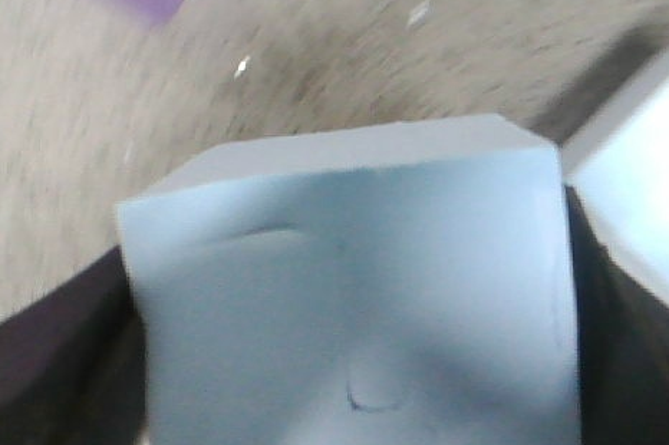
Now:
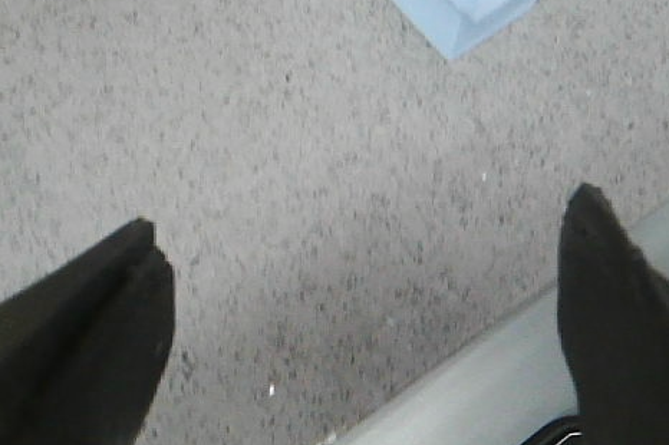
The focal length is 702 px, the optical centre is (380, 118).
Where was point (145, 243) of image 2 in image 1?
on the gripper
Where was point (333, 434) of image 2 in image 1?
out of view
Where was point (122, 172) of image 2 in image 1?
out of view
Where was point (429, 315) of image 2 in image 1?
out of view
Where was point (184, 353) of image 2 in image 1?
out of view
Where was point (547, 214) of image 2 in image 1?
out of view
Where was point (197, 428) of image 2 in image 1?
out of view
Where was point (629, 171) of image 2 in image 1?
out of view
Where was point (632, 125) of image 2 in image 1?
out of view
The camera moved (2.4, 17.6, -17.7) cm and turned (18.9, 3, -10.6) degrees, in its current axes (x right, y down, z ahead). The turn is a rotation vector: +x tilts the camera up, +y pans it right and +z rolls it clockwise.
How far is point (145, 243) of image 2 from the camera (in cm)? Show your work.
Match in image 1: it moves with the camera, so can't triangulate
Depth by eye ≈ 10.1 cm
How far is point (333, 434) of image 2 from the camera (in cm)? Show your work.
Match in image 1: out of view, so can't triangulate
Depth by eye ≈ 29.4 cm
